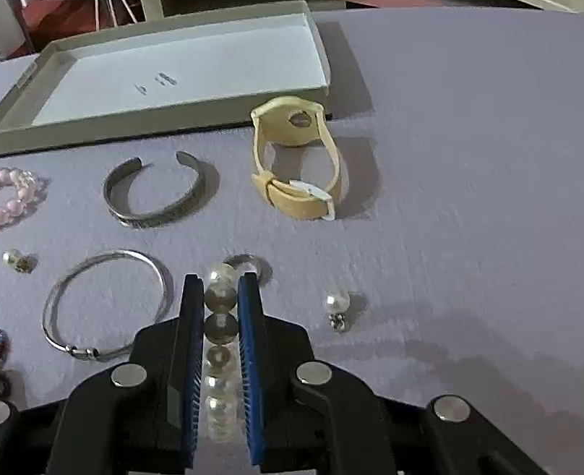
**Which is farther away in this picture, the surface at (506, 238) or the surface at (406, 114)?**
surface at (406, 114)

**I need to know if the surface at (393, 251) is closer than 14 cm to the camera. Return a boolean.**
false

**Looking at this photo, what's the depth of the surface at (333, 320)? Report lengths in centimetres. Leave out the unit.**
21.2

